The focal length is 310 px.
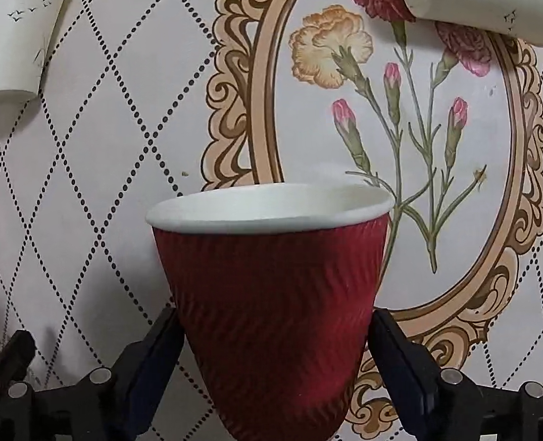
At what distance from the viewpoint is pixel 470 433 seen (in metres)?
0.047

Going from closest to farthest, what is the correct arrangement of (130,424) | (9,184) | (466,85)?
(130,424)
(466,85)
(9,184)

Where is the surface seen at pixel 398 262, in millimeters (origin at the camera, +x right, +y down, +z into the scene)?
(67, 22, 154)

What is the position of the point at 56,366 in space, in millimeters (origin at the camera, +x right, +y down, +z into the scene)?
(-165, 109, 176)

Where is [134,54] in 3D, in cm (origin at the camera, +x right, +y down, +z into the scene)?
(-8.1, -9.9, 15.3)

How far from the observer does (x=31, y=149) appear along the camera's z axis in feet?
0.532

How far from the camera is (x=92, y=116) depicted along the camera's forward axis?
0.157 m

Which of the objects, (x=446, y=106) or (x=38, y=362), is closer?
(x=446, y=106)

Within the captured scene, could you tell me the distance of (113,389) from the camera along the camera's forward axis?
0.220 feet

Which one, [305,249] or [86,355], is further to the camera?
[86,355]

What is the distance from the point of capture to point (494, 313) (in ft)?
0.501

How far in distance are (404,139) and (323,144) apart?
44 millimetres

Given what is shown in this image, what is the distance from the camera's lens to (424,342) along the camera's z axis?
157mm

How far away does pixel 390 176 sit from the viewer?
0.494 ft

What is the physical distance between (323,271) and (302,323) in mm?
16

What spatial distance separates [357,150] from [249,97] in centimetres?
6.1

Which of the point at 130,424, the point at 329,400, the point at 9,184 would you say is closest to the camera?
the point at 130,424

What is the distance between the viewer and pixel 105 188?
161 millimetres

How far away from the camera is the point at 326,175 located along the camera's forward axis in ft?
0.501

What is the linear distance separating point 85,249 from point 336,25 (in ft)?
0.638

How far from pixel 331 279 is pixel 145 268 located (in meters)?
0.121

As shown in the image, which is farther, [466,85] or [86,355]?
[86,355]

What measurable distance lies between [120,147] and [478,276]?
219 mm
